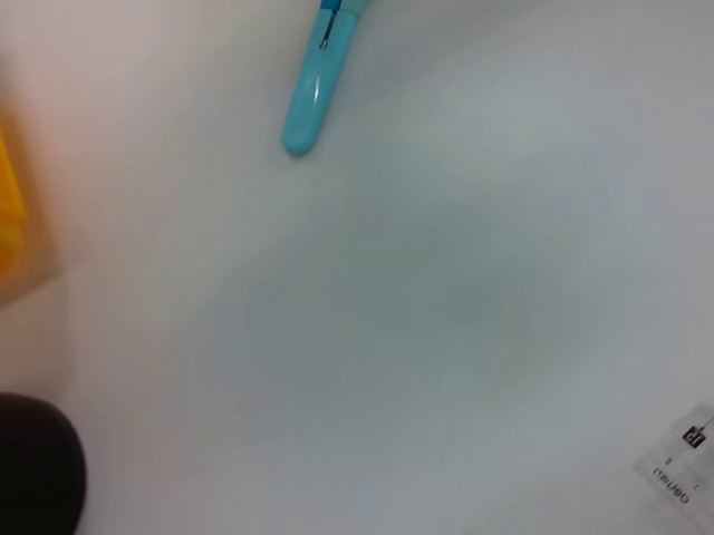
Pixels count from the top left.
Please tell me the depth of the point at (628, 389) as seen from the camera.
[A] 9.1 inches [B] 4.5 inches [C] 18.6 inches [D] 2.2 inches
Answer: [A]
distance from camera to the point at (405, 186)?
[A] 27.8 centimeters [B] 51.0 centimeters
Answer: [A]
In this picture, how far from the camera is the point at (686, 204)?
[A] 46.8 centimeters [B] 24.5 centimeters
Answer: [B]
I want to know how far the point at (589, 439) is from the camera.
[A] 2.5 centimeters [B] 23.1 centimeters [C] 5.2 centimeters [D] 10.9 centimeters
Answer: [B]
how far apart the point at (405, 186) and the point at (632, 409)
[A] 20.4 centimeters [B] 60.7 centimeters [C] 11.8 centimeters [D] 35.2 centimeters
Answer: [C]
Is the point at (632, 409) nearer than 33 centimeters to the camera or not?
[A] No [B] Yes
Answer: [B]
